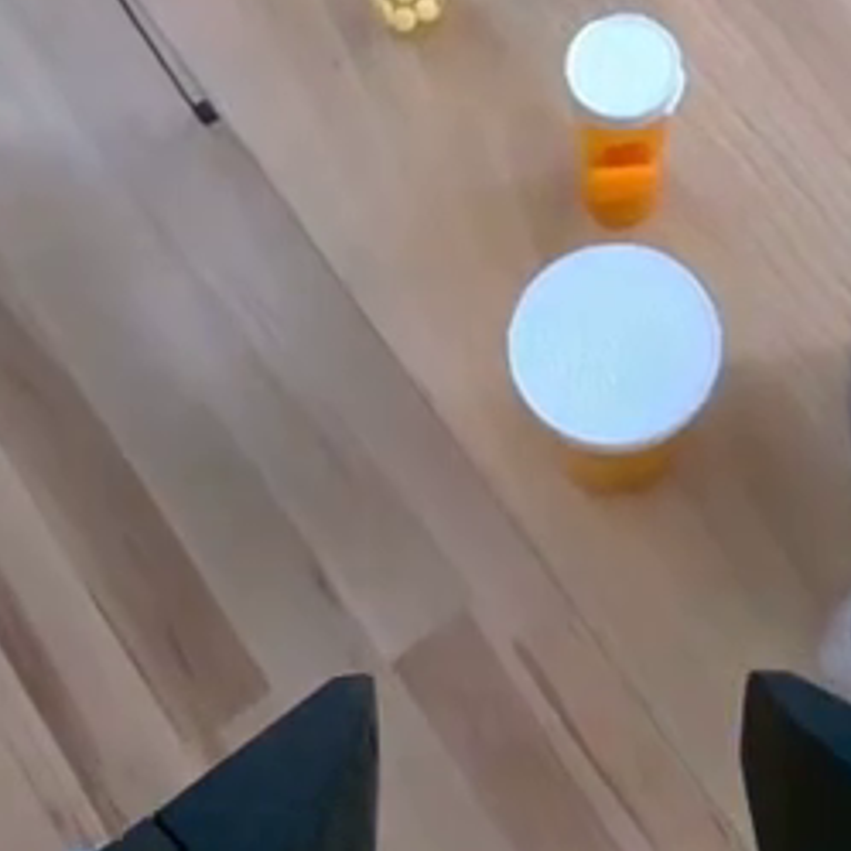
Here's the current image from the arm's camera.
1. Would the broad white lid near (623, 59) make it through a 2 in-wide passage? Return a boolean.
True
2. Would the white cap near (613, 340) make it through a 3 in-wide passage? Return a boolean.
True
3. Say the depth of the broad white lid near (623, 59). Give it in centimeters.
Approx. 25.0 cm.
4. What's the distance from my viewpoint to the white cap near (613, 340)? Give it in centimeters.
Approx. 23.6 cm.
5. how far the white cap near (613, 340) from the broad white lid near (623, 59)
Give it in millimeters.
Approx. 68 mm.
